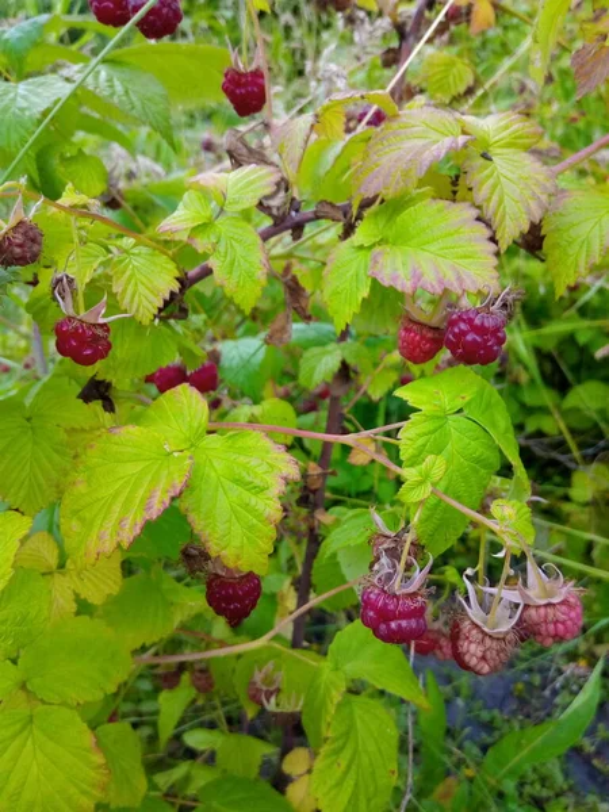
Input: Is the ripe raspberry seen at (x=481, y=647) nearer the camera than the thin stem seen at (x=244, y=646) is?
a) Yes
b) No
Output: a
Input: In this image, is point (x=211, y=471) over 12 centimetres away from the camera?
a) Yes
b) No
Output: a
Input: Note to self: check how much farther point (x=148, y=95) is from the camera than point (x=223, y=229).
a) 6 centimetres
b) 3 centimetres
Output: a
